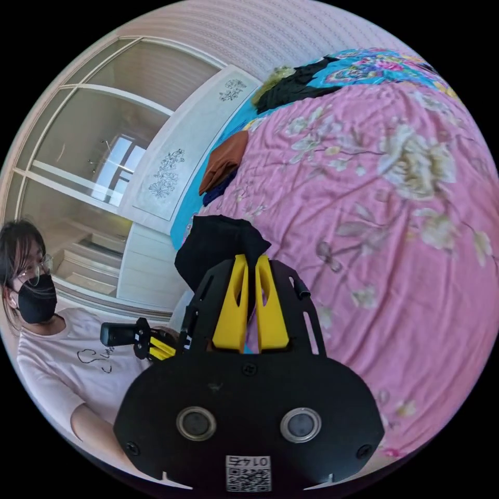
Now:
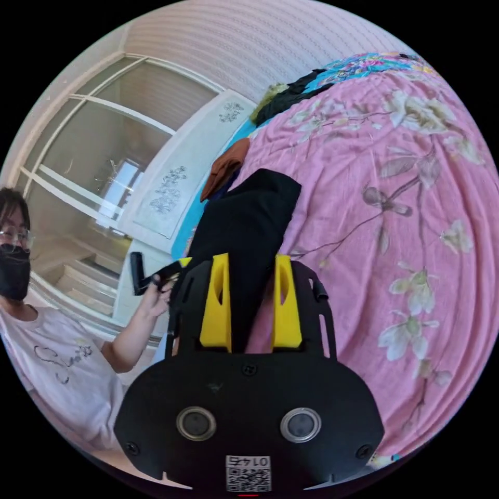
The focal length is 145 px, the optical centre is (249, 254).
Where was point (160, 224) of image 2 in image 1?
[159, 207]
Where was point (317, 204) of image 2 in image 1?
[287, 242]
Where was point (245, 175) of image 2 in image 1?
[241, 180]
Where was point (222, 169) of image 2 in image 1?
[220, 168]
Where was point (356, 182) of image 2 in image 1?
[316, 233]
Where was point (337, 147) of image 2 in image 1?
[316, 188]
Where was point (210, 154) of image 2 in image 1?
[208, 135]
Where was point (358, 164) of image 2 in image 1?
[323, 216]
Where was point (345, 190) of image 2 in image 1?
[307, 237]
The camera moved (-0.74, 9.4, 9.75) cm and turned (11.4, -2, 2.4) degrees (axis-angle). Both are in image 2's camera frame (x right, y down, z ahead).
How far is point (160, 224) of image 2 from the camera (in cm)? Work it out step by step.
Same point in image 1: (159, 207)
Lens distortion: too large to triangulate
Estimated depth ≈ 101.2 cm
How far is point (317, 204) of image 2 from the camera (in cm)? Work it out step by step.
Same point in image 1: (287, 242)
Lens distortion: too large to triangulate
Estimated depth ≈ 17.5 cm
